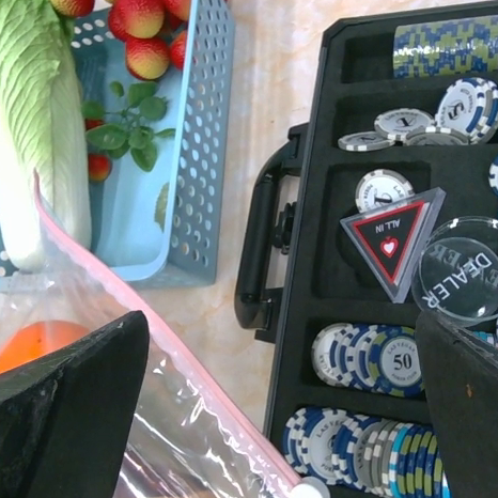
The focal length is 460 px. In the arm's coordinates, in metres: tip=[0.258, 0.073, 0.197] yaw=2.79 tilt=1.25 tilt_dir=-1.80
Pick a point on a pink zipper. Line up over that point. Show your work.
Pink zipper: pixel (219, 405)
Going straight down, the gripper lands at: (362, 367)
Gap right in the image: about -0.052 m
Gap up in the image: about -0.024 m
Image right, in the arm's axes = (cos(yaw), sin(yaw)) = (cos(2.79), sin(2.79)) = (-0.939, 0.344)
Image up, in the arm's axes = (-sin(yaw), cos(yaw)) = (-0.344, -0.939)
Move = gap right * image right + gap up * image up = -0.052 * (-0.939, 0.344) + (-0.024) * (-0.344, -0.939) = (0.057, 0.005) m
Goal = tip + move = (0.258, 0.073) + (0.057, 0.005) = (0.315, 0.078) m
Length of the move = sqrt(0.057^2 + 0.005^2) = 0.057 m
Lined up already (within 0.02 m)? 0.057 >= 0.02, so no
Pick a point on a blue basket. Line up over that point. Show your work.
Blue basket: pixel (172, 259)
Going straight down, the gripper lands at: (362, 367)
Gap right in the image: about -0.116 m
Gap up in the image: about 0.070 m
Image right, in the arm's axes = (cos(yaw), sin(yaw)) = (cos(2.79), sin(2.79)) = (-0.939, 0.344)
Image up, in the arm's axes = (-sin(yaw), cos(yaw)) = (-0.344, -0.939)
Move = gap right * image right + gap up * image up = -0.116 * (-0.939, 0.344) + 0.070 * (-0.344, -0.939) = (0.085, -0.106) m
Goal = tip + move = (0.258, 0.073) + (0.085, -0.106) = (0.343, -0.033) m
Length of the move = sqrt(0.085^2 + (-0.106)^2) = 0.136 m
Lined up already (within 0.02 m)? 0.136 >= 0.02, so no
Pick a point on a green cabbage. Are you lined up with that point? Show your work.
Green cabbage: pixel (28, 80)
Going straight down, the gripper lands at: (362, 367)
Gap right in the image: about -0.246 m
Gap up in the image: about 0.224 m
Image right, in the arm's axes = (cos(yaw), sin(yaw)) = (cos(2.79), sin(2.79)) = (-0.939, 0.344)
Image up, in the arm's axes = (-sin(yaw), cos(yaw)) = (-0.344, -0.939)
Move = gap right * image right + gap up * image up = -0.246 * (-0.939, 0.344) + 0.224 * (-0.344, -0.939) = (0.154, -0.295) m
Goal = tip + move = (0.258, 0.073) + (0.154, -0.295) = (0.412, -0.222) m
Length of the move = sqrt(0.154^2 + (-0.295)^2) = 0.333 m
Lined up (within 0.02 m)? 0.333 >= 0.02, so no
